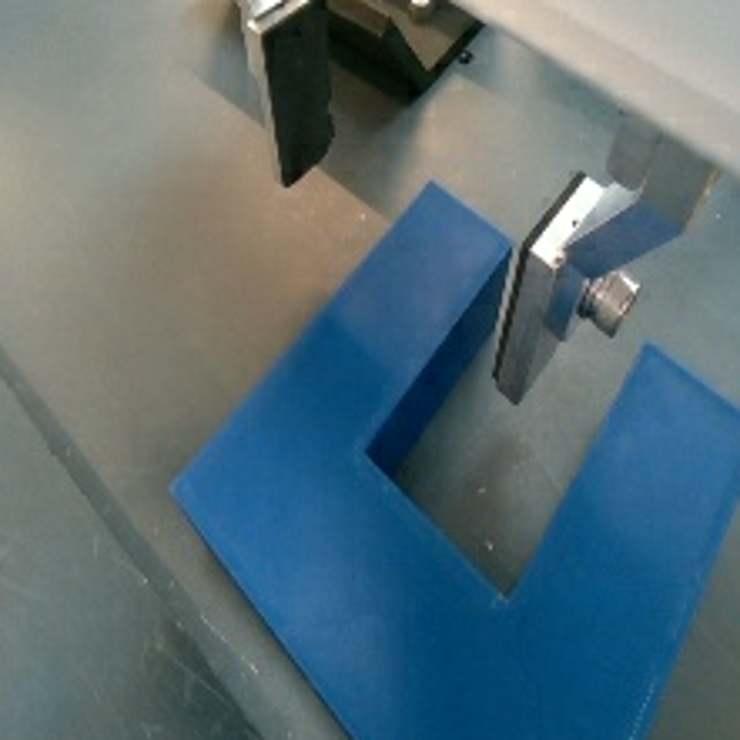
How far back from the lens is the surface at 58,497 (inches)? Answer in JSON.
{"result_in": 5.5}
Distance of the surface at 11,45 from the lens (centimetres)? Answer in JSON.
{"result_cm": 25.2}
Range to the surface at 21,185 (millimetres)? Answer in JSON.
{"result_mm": 210}
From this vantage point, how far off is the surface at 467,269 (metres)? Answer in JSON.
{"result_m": 0.144}
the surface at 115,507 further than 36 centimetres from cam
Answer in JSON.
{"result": false}
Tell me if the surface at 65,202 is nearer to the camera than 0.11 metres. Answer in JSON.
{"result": false}
